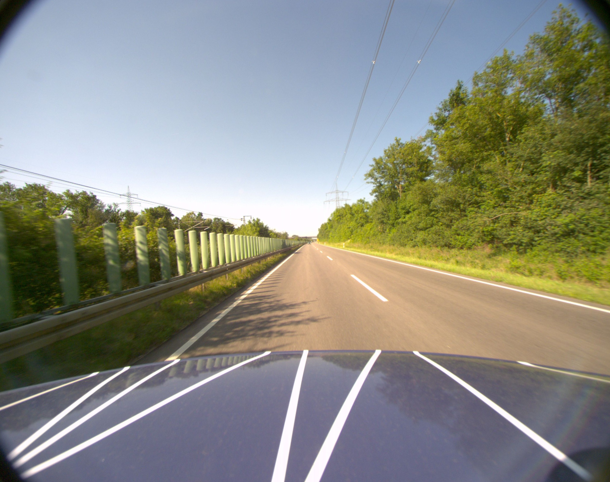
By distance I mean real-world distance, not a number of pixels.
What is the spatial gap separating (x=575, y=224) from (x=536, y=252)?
4.72 feet

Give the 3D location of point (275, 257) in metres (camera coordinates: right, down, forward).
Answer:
(-2.84, 1.27, 19.76)

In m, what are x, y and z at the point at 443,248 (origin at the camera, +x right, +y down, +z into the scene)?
(10.45, 0.42, 16.33)

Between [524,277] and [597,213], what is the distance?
115 inches

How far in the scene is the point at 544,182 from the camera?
936 cm

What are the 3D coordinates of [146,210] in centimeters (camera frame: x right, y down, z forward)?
(-3824, -798, 5126)

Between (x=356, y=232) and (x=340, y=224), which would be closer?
(x=356, y=232)

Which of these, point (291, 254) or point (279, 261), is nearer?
point (279, 261)

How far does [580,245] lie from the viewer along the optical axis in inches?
300

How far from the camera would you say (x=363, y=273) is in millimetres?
10544

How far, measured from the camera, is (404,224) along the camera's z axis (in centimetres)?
2348

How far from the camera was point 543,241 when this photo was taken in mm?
8924

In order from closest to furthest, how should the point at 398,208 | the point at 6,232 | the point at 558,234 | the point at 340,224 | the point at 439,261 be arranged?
the point at 6,232 → the point at 558,234 → the point at 439,261 → the point at 398,208 → the point at 340,224

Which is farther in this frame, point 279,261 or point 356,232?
point 356,232

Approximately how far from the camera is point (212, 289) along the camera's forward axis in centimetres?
742

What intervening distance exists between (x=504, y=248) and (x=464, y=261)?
1.95 m

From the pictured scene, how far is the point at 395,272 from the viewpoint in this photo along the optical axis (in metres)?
10.7

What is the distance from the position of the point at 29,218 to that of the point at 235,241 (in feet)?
20.0

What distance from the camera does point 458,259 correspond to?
1256 cm

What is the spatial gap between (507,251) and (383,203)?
58.6 ft

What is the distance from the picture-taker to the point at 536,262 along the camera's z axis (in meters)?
8.71

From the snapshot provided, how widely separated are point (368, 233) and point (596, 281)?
3105 cm

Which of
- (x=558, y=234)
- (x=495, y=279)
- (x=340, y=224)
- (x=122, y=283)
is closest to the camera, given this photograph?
(x=122, y=283)
